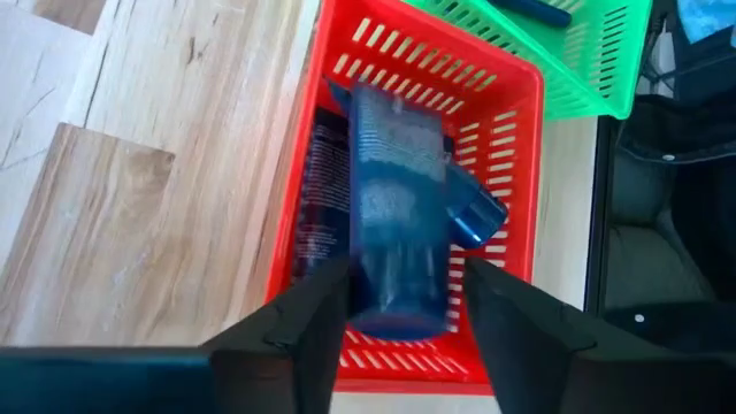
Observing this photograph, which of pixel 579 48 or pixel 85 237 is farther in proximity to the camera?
pixel 579 48

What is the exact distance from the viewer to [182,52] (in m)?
0.173

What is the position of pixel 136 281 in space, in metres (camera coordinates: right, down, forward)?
(-0.099, 0.030, 0.155)

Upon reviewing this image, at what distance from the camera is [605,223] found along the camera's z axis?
29.1 centimetres

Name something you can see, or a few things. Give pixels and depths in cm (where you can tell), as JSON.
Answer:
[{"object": "red tray", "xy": [512, 151], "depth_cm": 18.3}, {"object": "dark blue flat packet", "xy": [397, 207]}]

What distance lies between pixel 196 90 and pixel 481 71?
13.7 cm

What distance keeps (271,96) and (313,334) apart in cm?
15.2

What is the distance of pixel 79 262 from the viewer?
148 mm

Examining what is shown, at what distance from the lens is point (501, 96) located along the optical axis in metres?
0.192

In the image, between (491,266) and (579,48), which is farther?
(579,48)

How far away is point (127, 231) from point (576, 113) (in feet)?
0.836

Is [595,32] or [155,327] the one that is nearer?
[155,327]

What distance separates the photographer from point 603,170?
295 mm

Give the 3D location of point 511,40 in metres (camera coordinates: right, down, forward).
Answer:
(0.073, -0.088, 0.192)

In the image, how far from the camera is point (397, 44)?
170 millimetres

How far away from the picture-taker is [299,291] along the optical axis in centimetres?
7.8

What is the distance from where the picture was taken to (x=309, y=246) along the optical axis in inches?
6.23

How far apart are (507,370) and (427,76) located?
15.0 cm
